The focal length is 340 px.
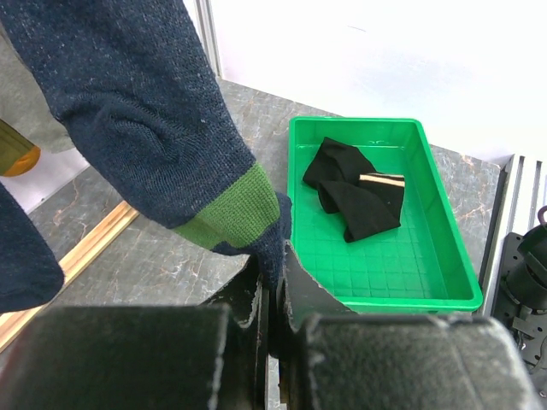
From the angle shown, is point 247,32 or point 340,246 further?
point 247,32

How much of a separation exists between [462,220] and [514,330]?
18.6 cm

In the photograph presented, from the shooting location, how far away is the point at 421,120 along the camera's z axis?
0.698 metres

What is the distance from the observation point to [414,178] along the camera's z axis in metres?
0.607

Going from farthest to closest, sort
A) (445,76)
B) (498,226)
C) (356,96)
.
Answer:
(356,96)
(445,76)
(498,226)

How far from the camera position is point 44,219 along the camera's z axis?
57.1 centimetres

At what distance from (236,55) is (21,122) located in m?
0.516

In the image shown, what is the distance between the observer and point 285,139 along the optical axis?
27.25 inches

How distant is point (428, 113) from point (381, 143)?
0.400ft

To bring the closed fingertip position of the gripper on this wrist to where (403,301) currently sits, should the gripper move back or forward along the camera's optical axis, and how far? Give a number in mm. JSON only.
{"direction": "forward", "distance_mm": 260}

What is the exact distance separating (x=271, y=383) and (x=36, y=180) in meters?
0.648

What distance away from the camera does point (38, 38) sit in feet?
0.323

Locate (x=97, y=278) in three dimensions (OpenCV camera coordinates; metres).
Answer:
(-0.273, 0.108, 0.499)

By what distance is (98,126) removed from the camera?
0.098m

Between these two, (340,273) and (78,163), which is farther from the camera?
(78,163)

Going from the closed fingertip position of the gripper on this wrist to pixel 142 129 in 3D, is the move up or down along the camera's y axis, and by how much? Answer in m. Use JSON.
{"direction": "up", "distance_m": 0.040}

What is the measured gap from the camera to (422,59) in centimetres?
61.6

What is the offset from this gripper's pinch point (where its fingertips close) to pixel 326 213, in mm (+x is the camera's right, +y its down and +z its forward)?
(83, -7, 413)

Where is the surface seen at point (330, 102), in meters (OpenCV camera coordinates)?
(0.121, -0.241, 0.780)

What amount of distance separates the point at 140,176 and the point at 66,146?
51.8cm

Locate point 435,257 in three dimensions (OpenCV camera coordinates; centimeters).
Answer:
(23.9, 7.8, 50.8)

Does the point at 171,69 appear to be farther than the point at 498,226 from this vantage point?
No

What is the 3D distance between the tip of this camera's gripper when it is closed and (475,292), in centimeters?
37.3

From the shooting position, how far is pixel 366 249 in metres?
0.520

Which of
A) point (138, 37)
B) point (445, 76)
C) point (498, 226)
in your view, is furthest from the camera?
point (445, 76)

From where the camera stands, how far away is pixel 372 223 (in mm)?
526

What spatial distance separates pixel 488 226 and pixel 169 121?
598mm
